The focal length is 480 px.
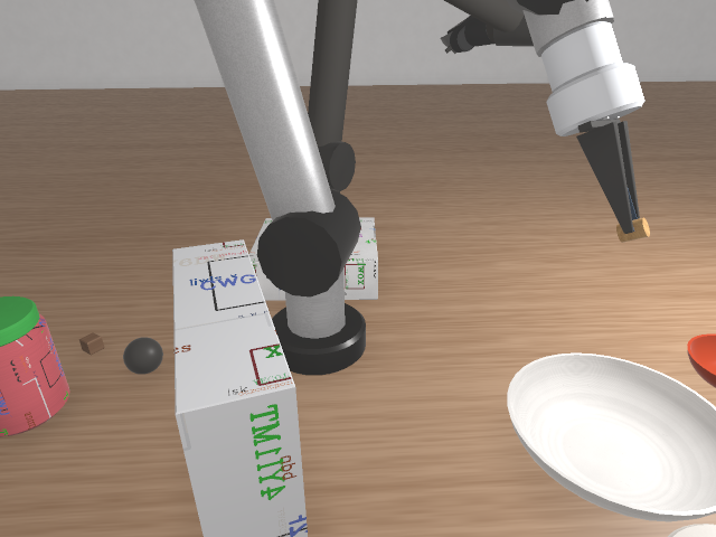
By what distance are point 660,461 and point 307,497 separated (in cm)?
30.2

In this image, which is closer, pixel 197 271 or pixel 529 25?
pixel 197 271

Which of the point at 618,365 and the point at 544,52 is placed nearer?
the point at 544,52

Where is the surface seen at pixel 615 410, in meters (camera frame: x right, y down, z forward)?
(0.247, 0.136, 0.463)

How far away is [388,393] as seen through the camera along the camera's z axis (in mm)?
499

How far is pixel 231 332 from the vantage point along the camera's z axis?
30.6 cm

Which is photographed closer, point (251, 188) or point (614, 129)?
point (614, 129)

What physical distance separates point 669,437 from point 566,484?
5.66 inches

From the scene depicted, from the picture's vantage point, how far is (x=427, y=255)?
79.9cm

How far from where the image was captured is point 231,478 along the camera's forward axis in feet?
0.896

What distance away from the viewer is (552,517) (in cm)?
37.2

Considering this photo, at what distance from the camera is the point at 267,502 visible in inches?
11.47

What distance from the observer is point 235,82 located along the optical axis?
0.422 metres

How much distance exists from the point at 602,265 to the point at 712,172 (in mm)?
741

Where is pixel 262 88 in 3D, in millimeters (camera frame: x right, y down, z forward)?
(-83, -157, 421)

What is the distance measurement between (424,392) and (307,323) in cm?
14.3

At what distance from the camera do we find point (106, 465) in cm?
41.9
